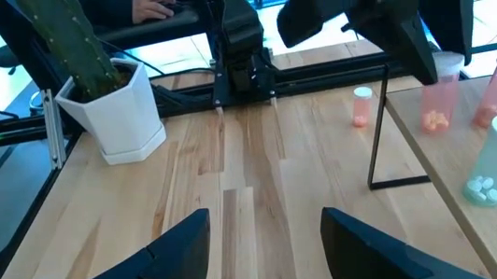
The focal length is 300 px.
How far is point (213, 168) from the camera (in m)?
0.497
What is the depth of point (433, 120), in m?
0.258
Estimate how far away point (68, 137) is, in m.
0.637
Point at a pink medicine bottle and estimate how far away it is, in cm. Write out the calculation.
Position in the image: (439, 93)
Endpoints: (431, 133), (448, 52)
Apparent size = sqrt((448 - 431)**2 + (133 - 52)**2) = 83 px
Real size ~ 6.7 cm
Distance = focal length * real size / apparent size = 300 * 6.7 / 83 = 24.2 cm
